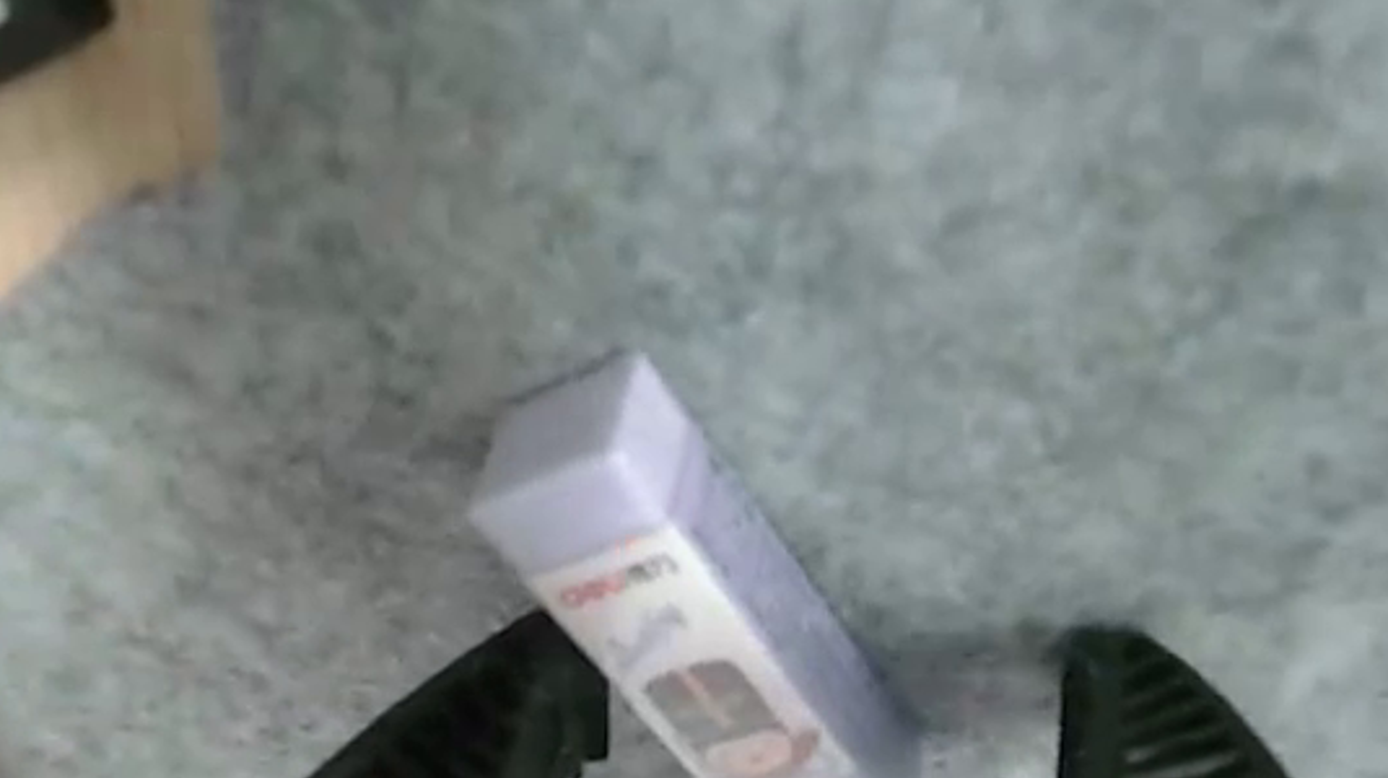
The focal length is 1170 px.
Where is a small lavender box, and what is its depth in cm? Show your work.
Pixel: (691, 618)
Edge pixels: (628, 704), (802, 568)
Span in the image = √((802 − 628)² + (704 − 568)²) = 221 px
Physical span ≈ 2.3 cm
Distance = focal length × physical span ÷ span in the image = 1170 × 2.3 ÷ 221 = 12.2 cm
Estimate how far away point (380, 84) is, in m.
0.09
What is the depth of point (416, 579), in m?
0.13
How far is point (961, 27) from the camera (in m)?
0.08
